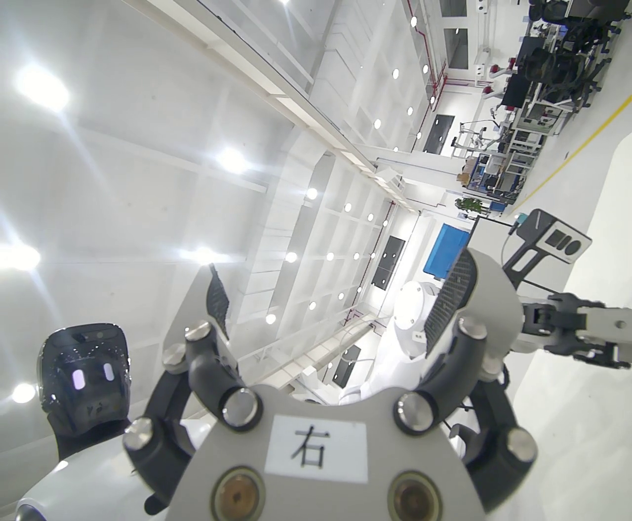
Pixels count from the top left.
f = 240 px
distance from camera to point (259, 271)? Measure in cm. 443.0
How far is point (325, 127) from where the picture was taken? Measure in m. 3.920
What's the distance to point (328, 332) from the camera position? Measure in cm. 675.1
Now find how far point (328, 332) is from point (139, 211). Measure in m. 5.412
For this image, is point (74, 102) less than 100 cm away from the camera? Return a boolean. False
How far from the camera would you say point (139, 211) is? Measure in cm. 316.8
